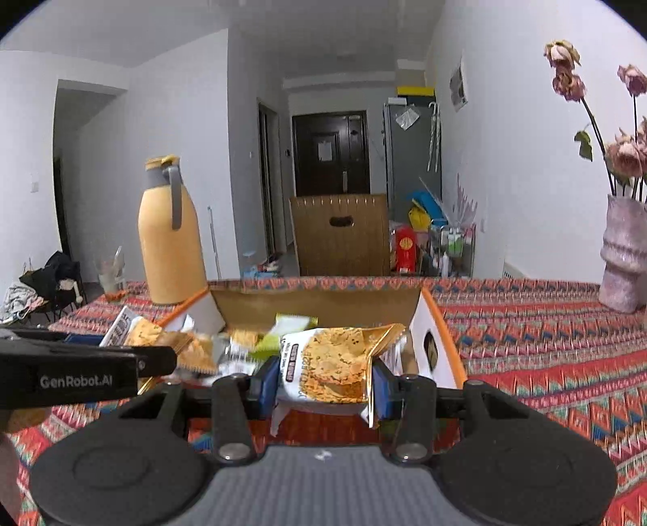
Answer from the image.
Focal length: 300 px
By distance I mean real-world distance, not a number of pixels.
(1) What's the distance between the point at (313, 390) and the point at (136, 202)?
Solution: 3.49 metres
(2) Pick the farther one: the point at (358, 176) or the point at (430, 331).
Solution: The point at (358, 176)
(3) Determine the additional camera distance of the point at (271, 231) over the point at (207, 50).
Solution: 1.68 metres
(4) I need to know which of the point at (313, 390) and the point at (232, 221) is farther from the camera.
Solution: The point at (232, 221)
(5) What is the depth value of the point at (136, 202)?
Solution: 2.74 metres
